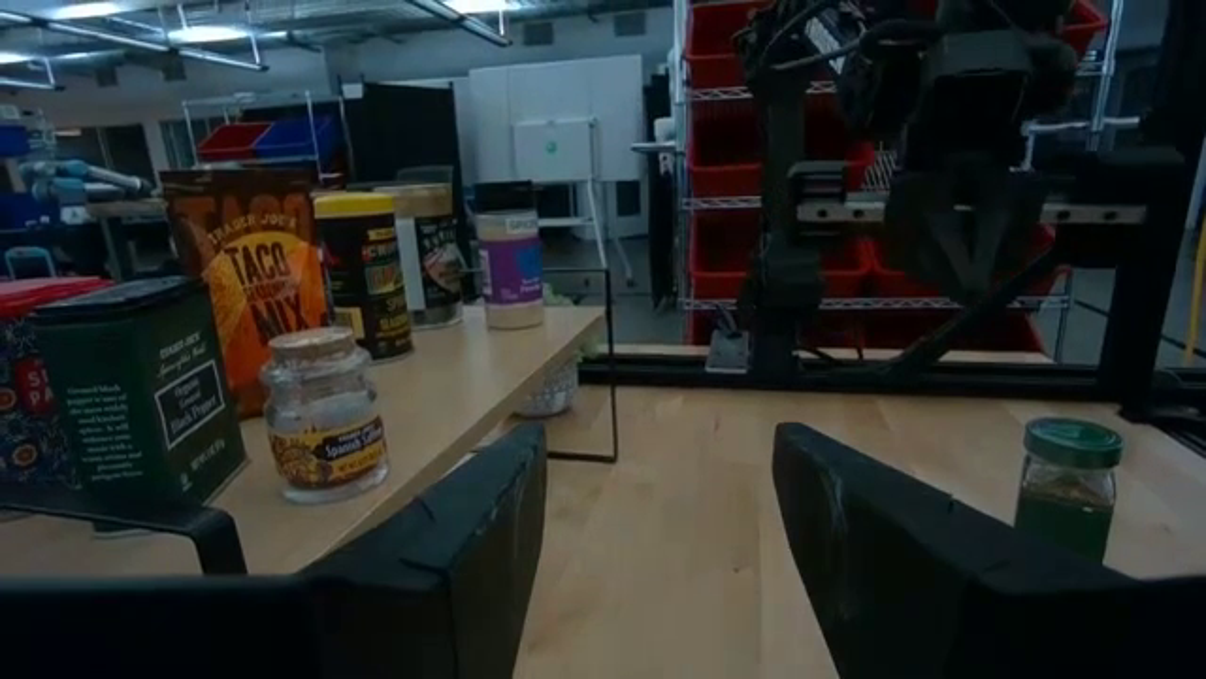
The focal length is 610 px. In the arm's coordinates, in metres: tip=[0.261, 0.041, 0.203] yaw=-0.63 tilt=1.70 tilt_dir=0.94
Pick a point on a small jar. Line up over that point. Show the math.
Small jar: at (321, 408)
Going straight down, the gripper lands: below the image
Offset right in the image: about -0.112 m
Offset up in the image: about 0.101 m
Image right, in the arm's axes = (cos(yaw), sin(yaw)) = (cos(-0.63), sin(-0.63)) = (0.808, -0.589)
Image up, in the arm's axes = (-sin(yaw), cos(yaw)) = (0.589, 0.808)
Move = offset right * image right + offset up * image up = -0.112 * (0.808, -0.589) + 0.101 * (0.589, 0.808) = (-0.031, 0.148) m
Target = tip + move = (0.261, 0.041) + (-0.031, 0.148) = (0.230, 0.189) m
Length of the move = sqrt((-0.031)^2 + 0.148^2) = 0.151 m
Lined up before the move (within 0.02 m)? 0.151 >= 0.02, so no
